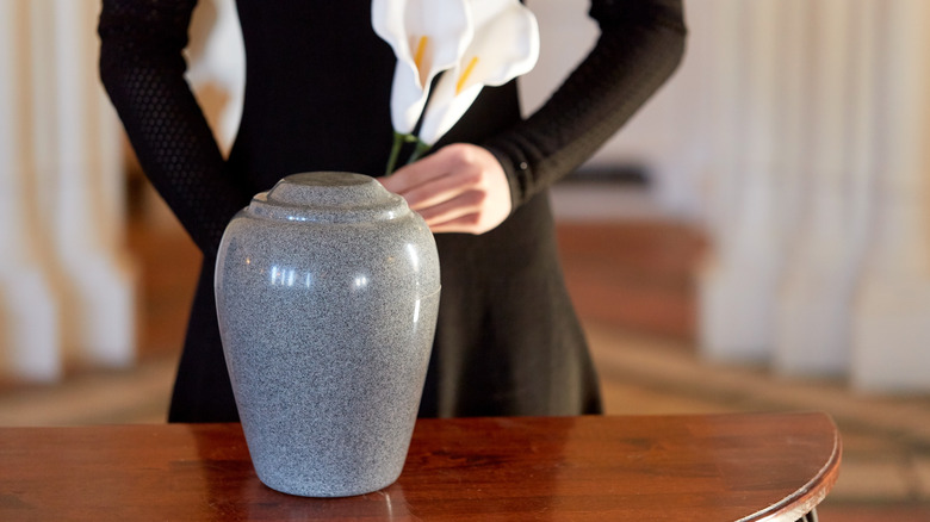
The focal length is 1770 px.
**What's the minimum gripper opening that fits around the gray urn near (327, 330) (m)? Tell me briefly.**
The true width of the gray urn near (327, 330) is 0.17 m.

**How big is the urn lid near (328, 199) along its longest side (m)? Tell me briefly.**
Lengthwise, the urn lid near (328, 199) comes in at around 0.12 m.

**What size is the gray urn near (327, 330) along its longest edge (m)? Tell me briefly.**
In real life, the gray urn near (327, 330) is about 0.26 m long.

